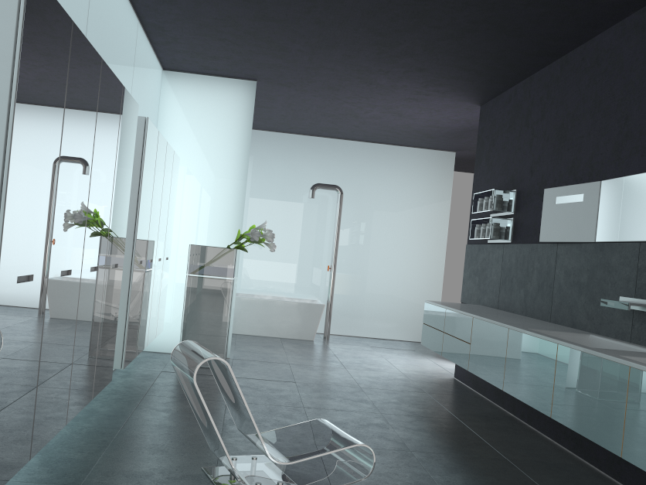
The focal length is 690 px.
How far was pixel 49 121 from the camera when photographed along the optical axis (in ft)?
10.5

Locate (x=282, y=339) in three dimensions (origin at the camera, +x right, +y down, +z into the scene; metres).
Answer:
(-0.70, 1.67, 11.72)

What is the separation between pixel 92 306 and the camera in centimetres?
445

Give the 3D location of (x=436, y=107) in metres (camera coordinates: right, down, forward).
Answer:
(1.63, -1.94, 9.89)

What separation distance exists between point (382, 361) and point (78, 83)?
7.59m

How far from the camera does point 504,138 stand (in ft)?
28.1

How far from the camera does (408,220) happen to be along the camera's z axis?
13399mm

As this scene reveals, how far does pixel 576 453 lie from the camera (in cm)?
599

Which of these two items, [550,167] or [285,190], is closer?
[550,167]

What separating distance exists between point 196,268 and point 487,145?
414 centimetres

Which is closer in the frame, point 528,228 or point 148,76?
point 528,228

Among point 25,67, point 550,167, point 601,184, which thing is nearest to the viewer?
point 25,67

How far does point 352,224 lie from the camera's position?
13.3m

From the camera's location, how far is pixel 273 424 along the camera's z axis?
6.01 meters

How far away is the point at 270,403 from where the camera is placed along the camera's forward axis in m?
6.81

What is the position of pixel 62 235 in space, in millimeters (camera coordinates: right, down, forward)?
(-1376, -37, 3593)

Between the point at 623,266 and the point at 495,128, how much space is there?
12.3 ft

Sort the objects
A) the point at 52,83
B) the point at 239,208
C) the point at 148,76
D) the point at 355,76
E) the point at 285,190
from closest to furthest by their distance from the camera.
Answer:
the point at 52,83, the point at 148,76, the point at 355,76, the point at 239,208, the point at 285,190

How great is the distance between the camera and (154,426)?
554 centimetres

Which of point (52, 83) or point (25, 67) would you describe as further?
point (52, 83)

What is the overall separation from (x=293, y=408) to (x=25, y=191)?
14.1ft

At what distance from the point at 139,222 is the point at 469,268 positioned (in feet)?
16.1

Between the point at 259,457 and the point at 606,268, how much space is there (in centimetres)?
326
